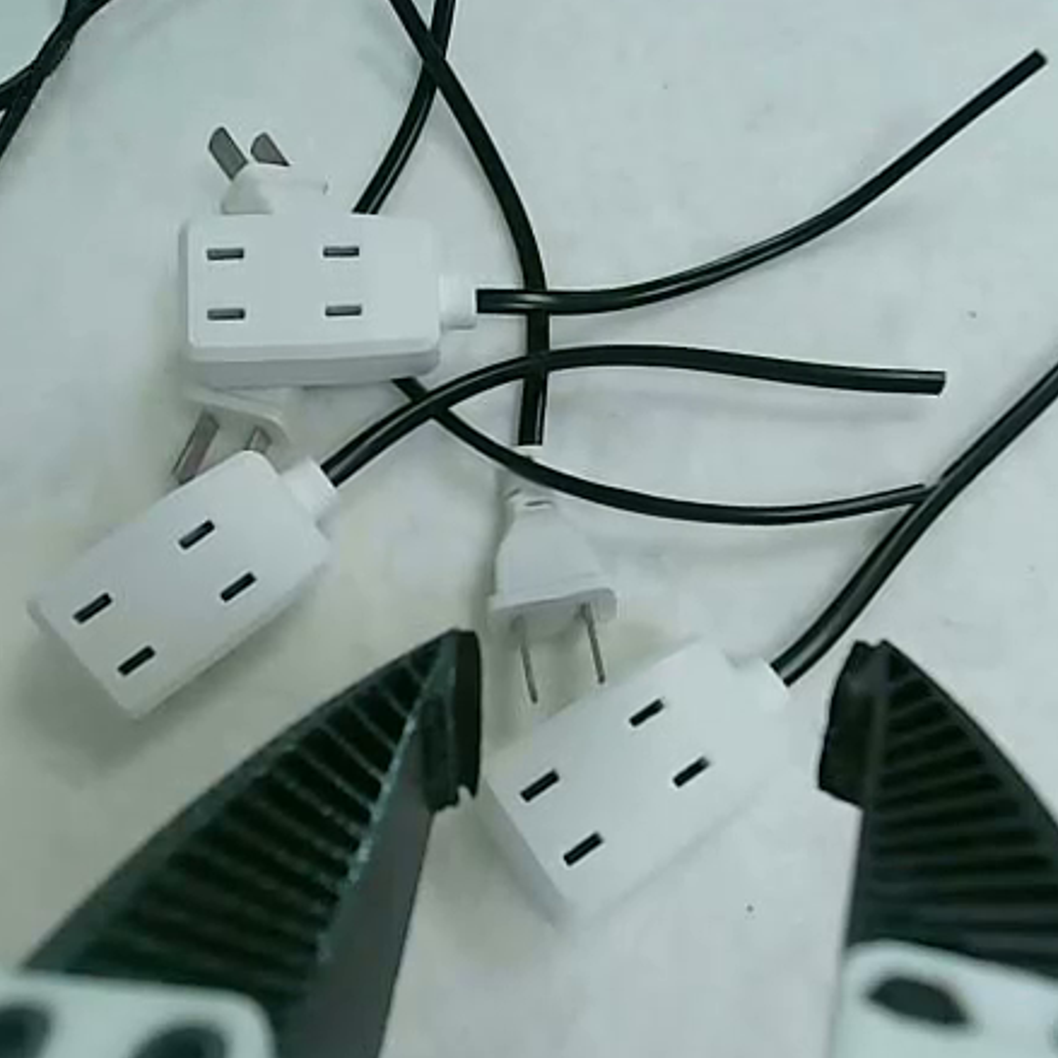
the angled socket block @ (635, 777) depth value - 18 cm
the small white plug @ (548, 574) distance from lens - 20 cm
the angled socket block @ (635, 777) breadth - 3 cm
the angled socket block @ (635, 777) estimated length - 6 cm
